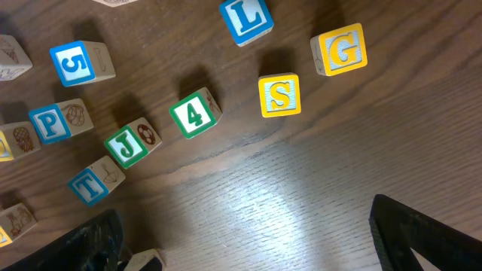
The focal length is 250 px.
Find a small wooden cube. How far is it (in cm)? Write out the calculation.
Position in the image: (16, 63)
Endpoints: (16, 41), (16, 77)
Size in the image = 77 - 41 = 36 px
Actual size ~ 3.2 cm
Distance from the camera = focal length * actual size / size in the image = 250 * 3.2 / 36 = 22.2 cm
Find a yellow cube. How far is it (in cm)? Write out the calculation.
Position in the image: (339, 49)
Endpoints: (334, 30), (345, 71)
Size in the image = sqrt((345 - 334)**2 + (71 - 30)**2) = 42 px
Actual size ~ 3.0 cm
Distance from the camera = focal length * actual size / size in the image = 250 * 3.0 / 42 = 17.9 cm
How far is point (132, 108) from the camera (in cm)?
22.9
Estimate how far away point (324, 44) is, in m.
0.172
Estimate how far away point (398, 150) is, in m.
0.220
